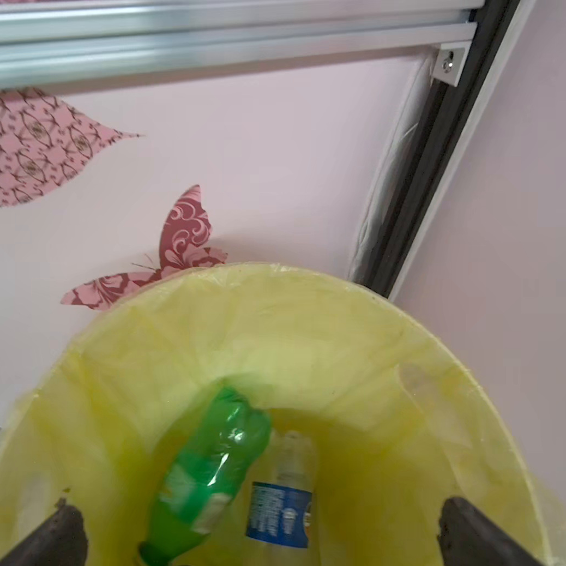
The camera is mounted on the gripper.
gripper axis vs the bin at (x=376, y=350): inside 4 centimetres? Write 1 for yes and 0 for no.
Answer: 0
In order to align with the yellow liner at (x=461, y=397), should the arm translate left or right?
Answer: right
To grab the green bottle at (x=206, y=470), do I steer left or right?
Answer: left
Is the gripper going to be short of the yellow liner at (x=461, y=397) even after moving 5.1 centimetres in the direction it points? Write 1 for yes and 0 for no.
Answer: 1
